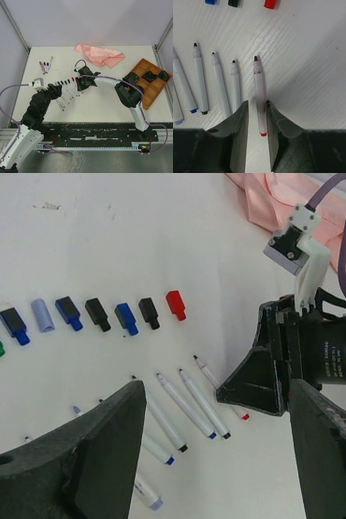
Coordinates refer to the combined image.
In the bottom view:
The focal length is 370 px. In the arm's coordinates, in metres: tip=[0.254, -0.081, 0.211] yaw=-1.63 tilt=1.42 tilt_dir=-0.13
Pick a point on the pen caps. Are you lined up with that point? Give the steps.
Pen caps: at (97, 313)
Spot straight below the gripper: (110, 472)
Error right in the picture ≈ -0.036 m
Error up in the picture ≈ 0.141 m
Picture right, in the arm's axes = (cos(yaw), sin(yaw)) = (cos(-1.63), sin(-1.63)) = (-0.059, -0.998)
Picture up, in the arm's axes = (-sin(yaw), cos(yaw)) = (0.998, -0.059)
Move = error right × picture right + error up × picture up = -0.036 × (-0.059, -0.998) + 0.141 × (0.998, -0.059) = (0.143, 0.028) m
Goal = tip + move = (0.254, -0.081) + (0.143, 0.028) = (0.397, -0.053) m
Distance to move = √(0.143² + 0.028²) = 0.146 m
Lined up (within 0.02 m)? 0.146 ≥ 0.02, so no
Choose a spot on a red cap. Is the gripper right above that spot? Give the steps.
Red cap: at (176, 304)
Spot straight below the gripper: (110, 472)
Error right in the picture ≈ 0.043 m
Error up in the picture ≈ 0.179 m
Picture right, in the arm's axes = (cos(yaw), sin(yaw)) = (cos(-1.63), sin(-1.63)) = (-0.059, -0.998)
Picture up, in the arm's axes = (-sin(yaw), cos(yaw)) = (0.998, -0.059)
Move = error right × picture right + error up × picture up = 0.043 × (-0.059, -0.998) + 0.179 × (0.998, -0.059) = (0.176, -0.053) m
Goal = tip + move = (0.254, -0.081) + (0.176, -0.053) = (0.430, -0.134) m
Distance to move = √(0.176² + (-0.053)²) = 0.184 m
Lined up (within 0.02 m)? 0.184 ≥ 0.02, so no
